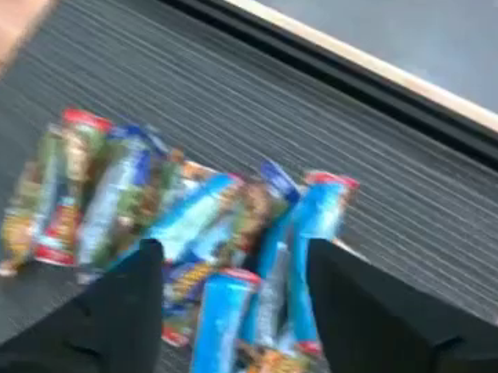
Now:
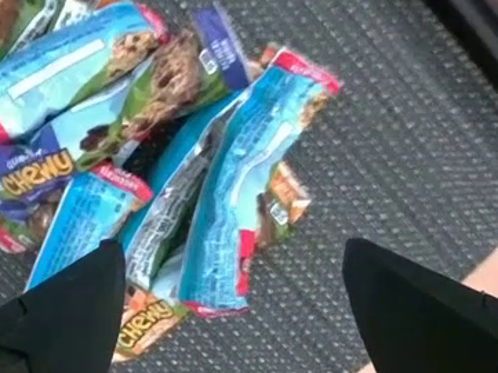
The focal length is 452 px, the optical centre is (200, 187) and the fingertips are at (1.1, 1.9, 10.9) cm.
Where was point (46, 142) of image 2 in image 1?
[190, 258]
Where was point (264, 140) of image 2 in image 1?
[317, 226]
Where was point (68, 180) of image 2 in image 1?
[206, 281]
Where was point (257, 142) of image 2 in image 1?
[313, 228]
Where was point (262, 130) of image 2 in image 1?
[317, 220]
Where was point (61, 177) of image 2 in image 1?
[203, 278]
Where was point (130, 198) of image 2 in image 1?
[247, 284]
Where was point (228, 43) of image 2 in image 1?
[281, 177]
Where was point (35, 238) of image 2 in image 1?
[193, 328]
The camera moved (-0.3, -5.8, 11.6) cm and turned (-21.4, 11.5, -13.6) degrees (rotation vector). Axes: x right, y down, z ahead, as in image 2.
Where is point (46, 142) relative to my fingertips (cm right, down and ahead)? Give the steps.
Same point in image 1: (190, 258)
Lens distortion: small
Corrected for the turn = (190, 258) rotated by (21.4, -11.5, 13.6) degrees = (100, 72)
Parallax in y = 72 - 142 = -70 px
Pixels from centre = 72 - 187 = -115 px
Depth = (focal length * move down - pixels from centre * move ahead) / parallax = (452 * (-5.8) - (-115) * 11.6) / (-70) = (-2621.6 - (-1334)) / (-70) = -1287.6 / (-70) = 18.4 cm
Right of the camera = (x - centre x) * depth / focal length = (46 - 200) * 18.4 / 452 = -6.3 cm
Down from the camera = (y - centre y) * depth / focal length = (142 - 187) * 18.4 / 452 = -1.8 cm
Offset = (right, down, depth) - fingertips = (-6.3, -1.8, 18.4) - (1.1, 1.9, 10.9) = (-7.4, -3.7, 7.5) cm
If I closed now, would that point be between the fingertips? no
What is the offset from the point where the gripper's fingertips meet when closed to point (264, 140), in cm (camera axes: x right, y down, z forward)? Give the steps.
Same point in image 1: (317, 226)
Lens distortion: small
Corrected for the turn = (317, 226) rotated by (21.4, -11.5, 13.6) degrees = (234, 72)
Parallax in y = 72 - 140 = -68 px
Pixels from centre = 72 - 187 = -115 px
Depth = (focal length * move down - pixels from centre * move ahead) / parallax = (452 * (-5.8) - (-115) * 11.6) / (-68) = (-2621.6 - (-1334)) / (-68) = -1287.6 / (-68) = 18.9 cm
Right of the camera = (x - centre x) * depth / focal length = (264 - 200) * 18.9 / 452 = 2.7 cm
Down from the camera = (y - centre y) * depth / focal length = (140 - 187) * 18.9 / 452 = -2.0 cm
Offset = (right, down, depth) - fingertips = (2.7, -2.0, 18.9) - (1.1, 1.9, 10.9) = (1.6, -3.9, 8.0) cm
If I closed now, would that point be between the fingertips? no
